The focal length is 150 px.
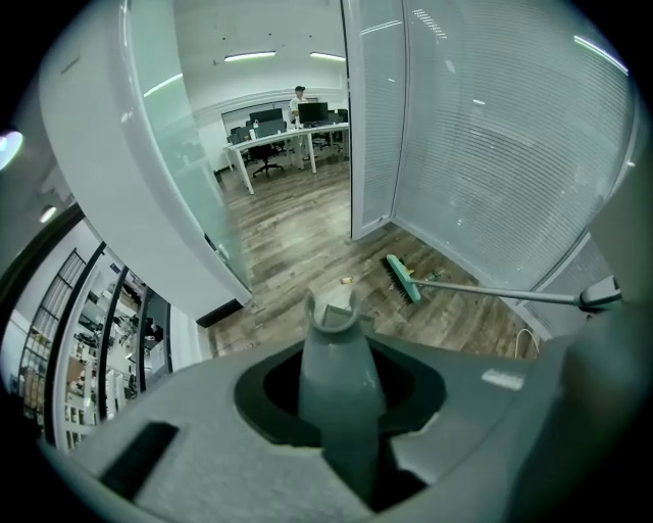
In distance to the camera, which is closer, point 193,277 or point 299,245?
point 193,277

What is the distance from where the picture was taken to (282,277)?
1.05 meters

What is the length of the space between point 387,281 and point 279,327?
0.72 metres

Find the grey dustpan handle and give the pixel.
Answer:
(333,332)

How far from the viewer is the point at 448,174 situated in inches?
30.22

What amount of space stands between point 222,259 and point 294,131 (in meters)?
2.52

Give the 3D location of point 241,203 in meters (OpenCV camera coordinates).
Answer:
(-1.327, -0.824, 2.023)

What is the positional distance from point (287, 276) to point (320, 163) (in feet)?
9.57

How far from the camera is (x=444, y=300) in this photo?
31.93 inches

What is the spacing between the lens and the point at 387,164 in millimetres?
965

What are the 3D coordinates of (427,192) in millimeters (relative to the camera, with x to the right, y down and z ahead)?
(703, -489, 971)

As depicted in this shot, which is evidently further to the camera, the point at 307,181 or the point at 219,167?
the point at 219,167

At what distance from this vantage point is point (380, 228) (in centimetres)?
132.8

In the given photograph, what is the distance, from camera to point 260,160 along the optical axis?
4.08 metres

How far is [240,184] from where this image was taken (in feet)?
9.05

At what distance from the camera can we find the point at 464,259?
0.93m

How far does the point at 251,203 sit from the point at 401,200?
6.234 feet

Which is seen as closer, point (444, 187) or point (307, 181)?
point (444, 187)
